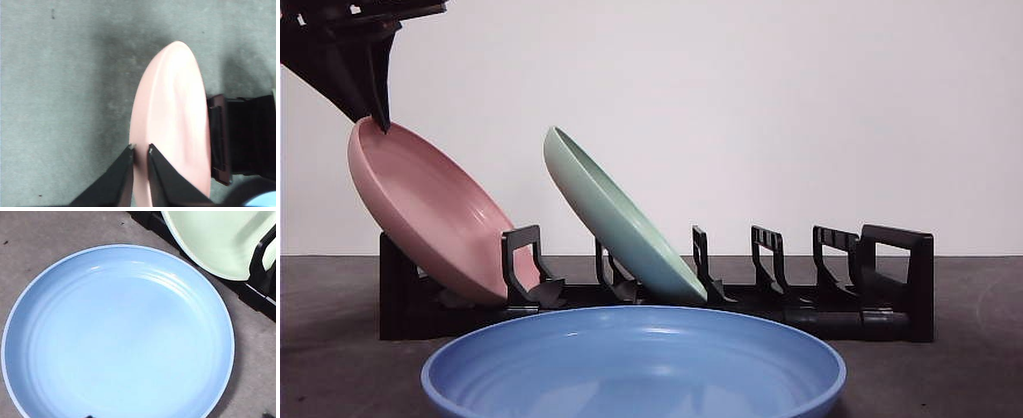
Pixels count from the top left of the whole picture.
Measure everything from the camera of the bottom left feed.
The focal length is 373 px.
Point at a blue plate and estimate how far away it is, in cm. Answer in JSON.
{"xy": [117, 349], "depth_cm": 34.4}
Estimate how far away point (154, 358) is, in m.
0.342
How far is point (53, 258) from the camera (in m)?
0.387
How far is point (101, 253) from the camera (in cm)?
36.3
